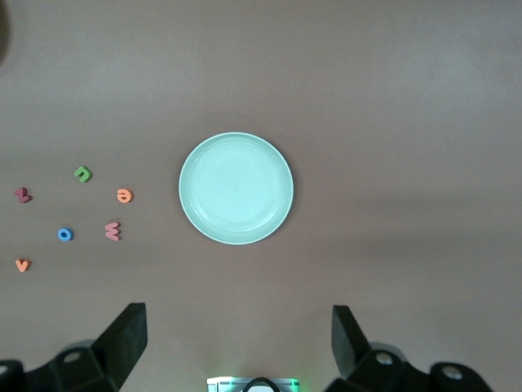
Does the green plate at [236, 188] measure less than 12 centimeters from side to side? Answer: Nope
